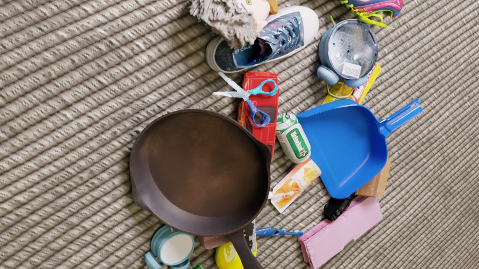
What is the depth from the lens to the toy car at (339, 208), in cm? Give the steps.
Opposite edges: (354, 193), (330, 220)
True size across the view ≈ 8.4 cm
Size in the image = √((354 − 330)² + (220 − 193)²) = 36 px
Focal length ≈ 490 px
Depth = focal length × true size / size in the image = 490 × 8.4 / 36 = 114.3 cm
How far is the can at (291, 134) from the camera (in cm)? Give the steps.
Opposite edges: (279, 113), (303, 161)
True size across the view ≈ 10.6 cm
Size in the image = √((303 − 279)² + (161 − 113)²) = 54 px
Depth = focal length × true size / size in the image = 490 × 10.6 / 54 = 96.2 cm
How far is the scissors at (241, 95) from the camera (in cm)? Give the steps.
Opposite edges: (218, 73), (277, 86)
True size across the view ≈ 10.5 cm
Size in the image = √((277 − 218)² + (86 − 73)²) = 60 px
Depth = focal length × true size / size in the image = 490 × 10.5 / 60 = 85.8 cm
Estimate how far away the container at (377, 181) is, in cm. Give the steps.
Opposite edges: (391, 159), (356, 195)
True size across the view ≈ 11.6 cm
Size in the image = √((391 − 356)² + (195 − 159)²) = 50 px
Depth = focal length × true size / size in the image = 490 × 11.6 / 50 = 113.7 cm
